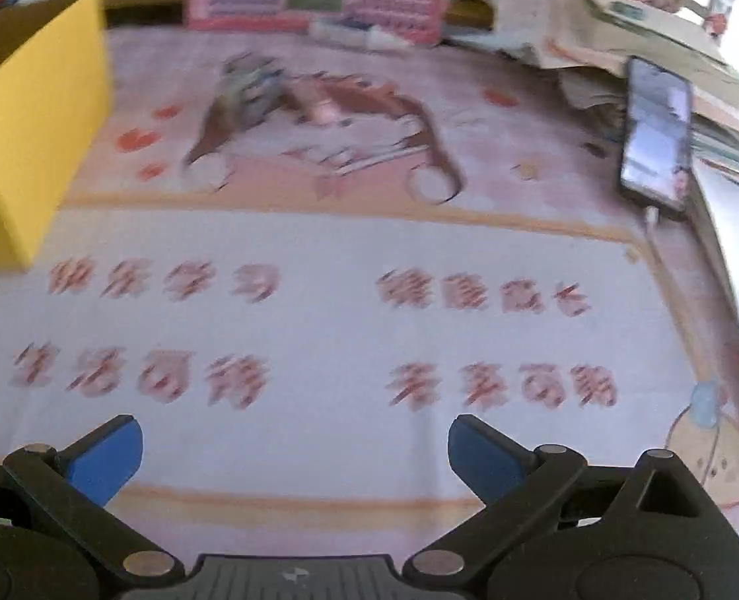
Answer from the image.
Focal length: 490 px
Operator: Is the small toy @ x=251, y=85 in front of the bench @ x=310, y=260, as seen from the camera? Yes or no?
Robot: no
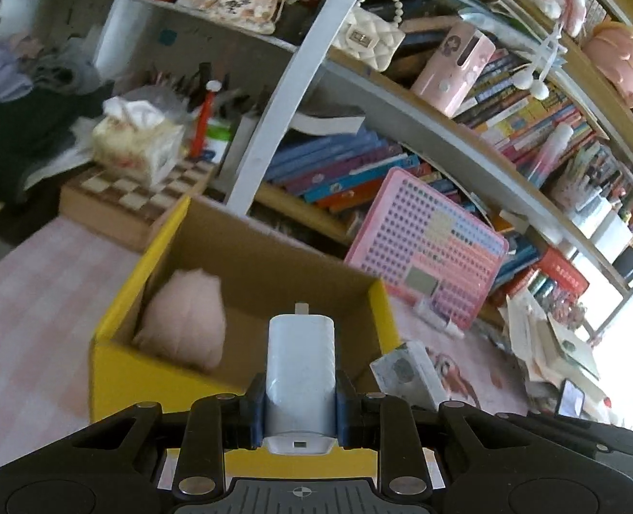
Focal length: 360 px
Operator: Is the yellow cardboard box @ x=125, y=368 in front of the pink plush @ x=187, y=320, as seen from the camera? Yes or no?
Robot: yes
